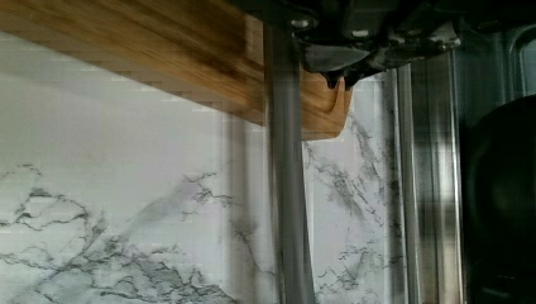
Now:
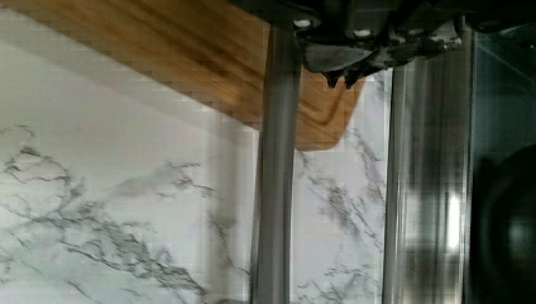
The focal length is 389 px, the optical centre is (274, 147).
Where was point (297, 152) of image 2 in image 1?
[303, 144]
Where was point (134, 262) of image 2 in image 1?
[169, 291]
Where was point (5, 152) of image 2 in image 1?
[13, 199]
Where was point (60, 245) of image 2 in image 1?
[90, 291]
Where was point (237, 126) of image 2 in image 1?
[245, 126]
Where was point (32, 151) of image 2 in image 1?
[42, 192]
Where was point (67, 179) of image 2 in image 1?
[86, 216]
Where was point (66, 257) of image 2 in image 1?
[99, 303]
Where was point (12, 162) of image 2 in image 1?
[22, 210]
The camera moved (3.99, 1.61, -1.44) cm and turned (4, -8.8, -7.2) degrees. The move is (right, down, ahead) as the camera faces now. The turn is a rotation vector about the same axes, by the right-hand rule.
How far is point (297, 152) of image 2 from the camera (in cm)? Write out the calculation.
In image 1: (303, 144)
Lens distortion: small
With the camera's turn undone = (303, 144) rotated by (-4, 8.8, 7.2) degrees = (363, 179)
Disparity in x = 363 − 297 = 66 px
Pixels from centre = 363 − 274 = 89 px
Depth = (focal length × move right − pixels from centre × move ahead) ÷ disparity = (389 × 3.99 − 89 × (-1.44)) ÷ 66 = (1552.11 − (-128.16)) ÷ 66 = 1680.27 ÷ 66 = 25.5 cm
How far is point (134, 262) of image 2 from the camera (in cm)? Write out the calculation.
In image 1: (169, 291)
Lens distortion: small
With the camera's turn undone = (169, 291) rotated by (-4, 8.8, 7.2) degrees = (210, 307)
Disparity in x = 210 − 134 = 76 px
Pixels from centre = 210 − 274 = -64 px
Depth = (focal length × move right − pixels from centre × move ahead) ÷ disparity = (389 × 3.99 − (-64) × (-1.44)) ÷ 76 = (1552.11 − 92.16) ÷ 76 = 1459.95 ÷ 76 = 19.2 cm
